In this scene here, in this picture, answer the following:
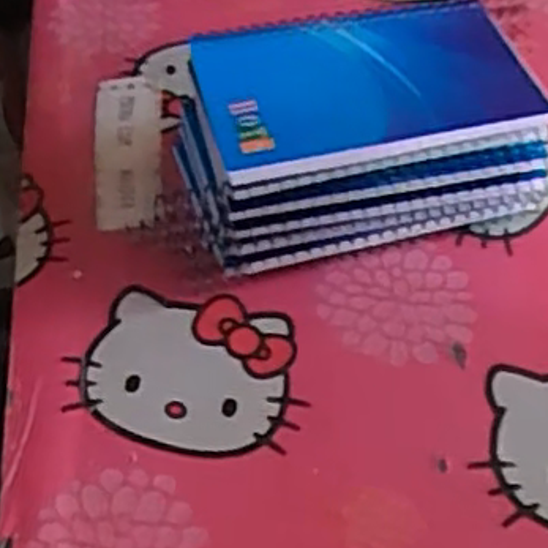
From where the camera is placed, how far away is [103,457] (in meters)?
0.368

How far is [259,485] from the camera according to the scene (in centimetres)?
36.2

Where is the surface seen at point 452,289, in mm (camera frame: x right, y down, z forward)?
(72, 6, 418)

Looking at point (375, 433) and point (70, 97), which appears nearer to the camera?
point (375, 433)

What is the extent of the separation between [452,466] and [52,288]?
0.177 m

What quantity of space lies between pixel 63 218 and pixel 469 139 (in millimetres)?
180

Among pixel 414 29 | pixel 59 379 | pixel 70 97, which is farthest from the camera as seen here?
pixel 70 97

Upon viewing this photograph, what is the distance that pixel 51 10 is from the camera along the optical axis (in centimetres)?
55.1

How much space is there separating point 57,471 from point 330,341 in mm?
116

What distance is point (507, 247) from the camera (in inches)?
17.15

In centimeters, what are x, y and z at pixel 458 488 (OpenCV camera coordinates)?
(6.4, 7.4, 36.2)

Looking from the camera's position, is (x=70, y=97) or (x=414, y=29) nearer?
(x=414, y=29)

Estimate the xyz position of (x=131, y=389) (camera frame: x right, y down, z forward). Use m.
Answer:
(-0.055, 0.044, 0.388)

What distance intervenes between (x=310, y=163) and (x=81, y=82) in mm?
187

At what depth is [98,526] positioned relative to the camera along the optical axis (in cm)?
35.1

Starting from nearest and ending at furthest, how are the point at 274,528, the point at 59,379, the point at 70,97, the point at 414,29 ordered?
the point at 274,528 → the point at 59,379 → the point at 414,29 → the point at 70,97

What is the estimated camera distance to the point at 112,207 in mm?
446

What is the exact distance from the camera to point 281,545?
13.60 inches

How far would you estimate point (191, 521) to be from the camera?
0.352m

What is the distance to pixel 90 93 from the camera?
505 millimetres

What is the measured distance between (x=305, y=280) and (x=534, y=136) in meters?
0.108

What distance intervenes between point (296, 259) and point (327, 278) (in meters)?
0.016

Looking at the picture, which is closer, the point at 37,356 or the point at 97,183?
the point at 37,356
